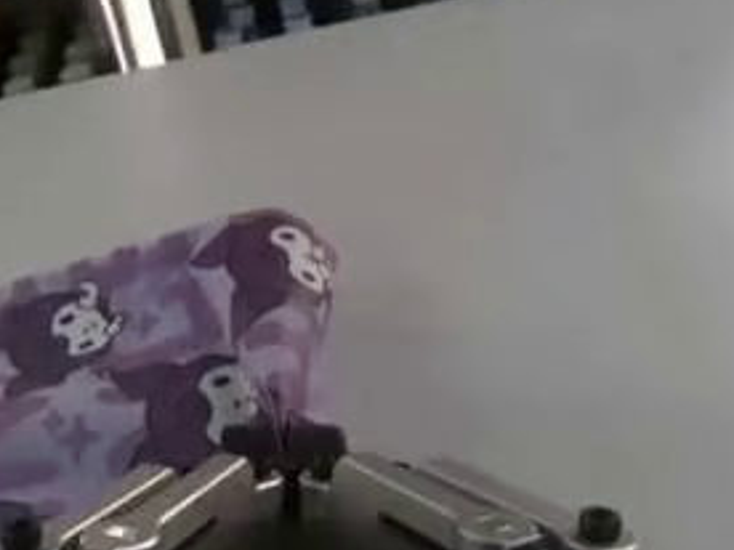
the spot at pixel (158, 25) depth beyond the spot at pixel (605, 115) (millimeters) = 529
the spot at pixel (280, 168) depth beyond the spot at pixel (94, 280) (millimeters) = 90
the spot at pixel (485, 184) depth beyond the spot at pixel (620, 336) (millimeters) = 66
measured depth of the spot at pixel (238, 317) (millimeters) = 263
measured distance the spot at pixel (485, 184) to the spot at pixel (620, 336) (millimeters) = 90
